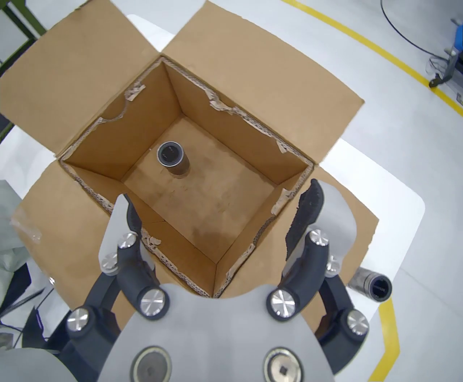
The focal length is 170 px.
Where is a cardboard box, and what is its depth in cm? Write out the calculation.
Pixel: (254, 114)
Endpoints: (55, 161), (346, 125)
Apparent size = sqrt((346 - 55)^2 + (161 - 125)^2) = 293 px
Real size ≈ 42.4 cm
Distance = focal length * real size / apparent size = 170 * 42.4 / 293 = 24.6 cm
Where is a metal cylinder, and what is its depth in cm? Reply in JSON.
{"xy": [369, 283], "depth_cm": 29.2}
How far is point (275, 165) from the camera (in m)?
0.317
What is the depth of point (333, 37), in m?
1.302
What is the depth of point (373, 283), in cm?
29.0
